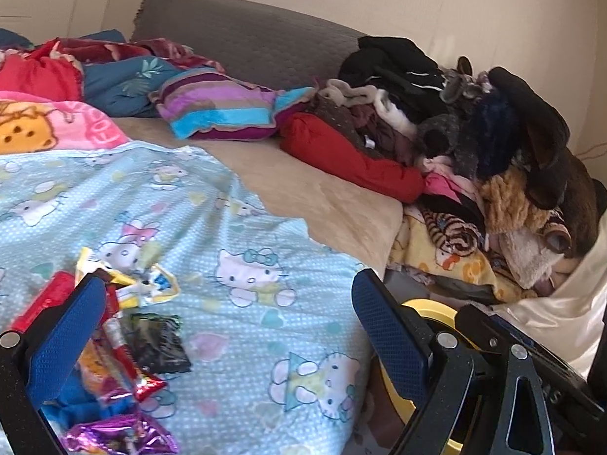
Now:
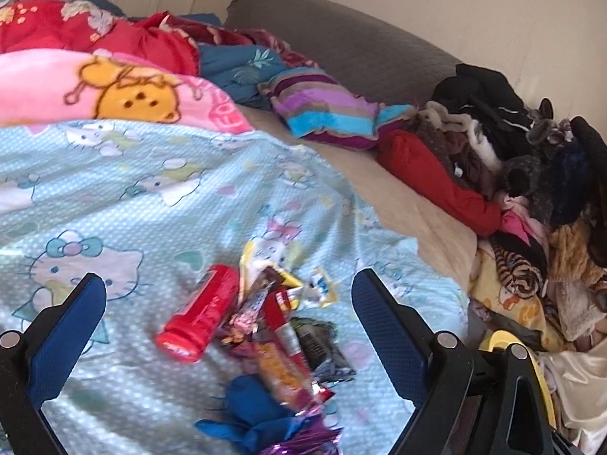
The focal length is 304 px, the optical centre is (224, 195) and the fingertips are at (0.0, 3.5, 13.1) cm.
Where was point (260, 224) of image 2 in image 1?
[112, 230]
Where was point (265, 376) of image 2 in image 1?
[80, 365]
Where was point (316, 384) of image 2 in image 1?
[143, 375]
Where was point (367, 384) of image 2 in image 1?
[215, 375]
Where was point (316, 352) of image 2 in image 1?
[139, 344]
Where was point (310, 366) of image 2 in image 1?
[133, 357]
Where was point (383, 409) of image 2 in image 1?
[238, 400]
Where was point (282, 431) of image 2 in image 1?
[94, 414]
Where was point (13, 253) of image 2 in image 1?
out of view
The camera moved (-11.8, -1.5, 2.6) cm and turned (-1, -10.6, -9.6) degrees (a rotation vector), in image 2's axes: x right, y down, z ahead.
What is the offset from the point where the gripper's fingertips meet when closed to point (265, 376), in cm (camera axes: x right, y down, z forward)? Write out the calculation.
In image 1: (80, 365)
Lens distortion: too large to triangulate
Depth ≈ 17.5 cm
Right of the camera ≈ 2.7 cm
Down from the camera ≈ 12.1 cm
From the fingertips = (right, down, depth) − fingertips = (2.7, 12.1, 17.5) − (0.0, 3.5, 13.1) = (2.7, 8.6, 4.4) cm
Between the fingers? no
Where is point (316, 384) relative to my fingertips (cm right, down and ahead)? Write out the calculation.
In image 1: (143, 375)
Lens distortion: too large to triangulate
Depth ≈ 18.9 cm
Right of the camera ≈ 6.9 cm
Down from the camera ≈ 14.4 cm
From the fingertips = (right, down, depth) − fingertips = (6.9, 14.4, 18.9) − (0.0, 3.5, 13.1) = (6.9, 10.9, 5.8) cm
Between the fingers? no
